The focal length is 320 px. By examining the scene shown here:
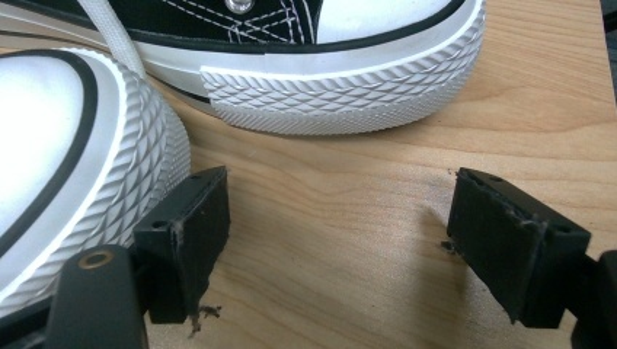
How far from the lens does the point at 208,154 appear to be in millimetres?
123

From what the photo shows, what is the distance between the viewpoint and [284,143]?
12.5 cm

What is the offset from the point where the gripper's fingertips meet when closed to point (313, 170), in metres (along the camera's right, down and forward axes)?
(-0.007, -0.008, 0.006)

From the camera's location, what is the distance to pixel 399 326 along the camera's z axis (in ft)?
0.310

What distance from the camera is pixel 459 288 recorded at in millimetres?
99

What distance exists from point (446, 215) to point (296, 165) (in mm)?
56

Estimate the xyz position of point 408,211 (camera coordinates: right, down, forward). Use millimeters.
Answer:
(35, 13, 111)

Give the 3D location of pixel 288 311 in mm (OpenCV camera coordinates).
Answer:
(-6, 42, 97)

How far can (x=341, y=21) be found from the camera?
9.1 cm

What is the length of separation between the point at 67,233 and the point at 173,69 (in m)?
0.062

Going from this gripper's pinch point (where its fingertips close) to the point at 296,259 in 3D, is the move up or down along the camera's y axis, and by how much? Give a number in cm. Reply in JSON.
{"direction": "down", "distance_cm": 2.2}

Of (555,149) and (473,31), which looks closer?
(473,31)

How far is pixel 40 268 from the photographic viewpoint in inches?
2.64

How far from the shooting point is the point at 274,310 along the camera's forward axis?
0.098 meters

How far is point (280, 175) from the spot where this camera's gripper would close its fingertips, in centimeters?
2.1

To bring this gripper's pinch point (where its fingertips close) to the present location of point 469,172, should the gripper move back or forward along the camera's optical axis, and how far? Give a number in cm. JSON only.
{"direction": "back", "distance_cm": 2.6}

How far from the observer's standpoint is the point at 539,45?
0.148 meters

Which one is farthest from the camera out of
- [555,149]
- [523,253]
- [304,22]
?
[555,149]

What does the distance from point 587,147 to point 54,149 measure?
0.174 meters

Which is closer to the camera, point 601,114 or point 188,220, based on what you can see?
point 188,220

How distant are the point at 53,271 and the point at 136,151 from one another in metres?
0.031

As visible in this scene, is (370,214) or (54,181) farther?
(370,214)

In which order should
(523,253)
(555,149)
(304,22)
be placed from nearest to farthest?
(523,253)
(304,22)
(555,149)

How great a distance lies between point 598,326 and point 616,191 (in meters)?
0.084

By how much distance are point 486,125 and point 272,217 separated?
92 mm

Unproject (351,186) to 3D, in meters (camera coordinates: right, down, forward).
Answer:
(0.016, 0.005, 0.115)

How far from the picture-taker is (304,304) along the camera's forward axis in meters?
0.098
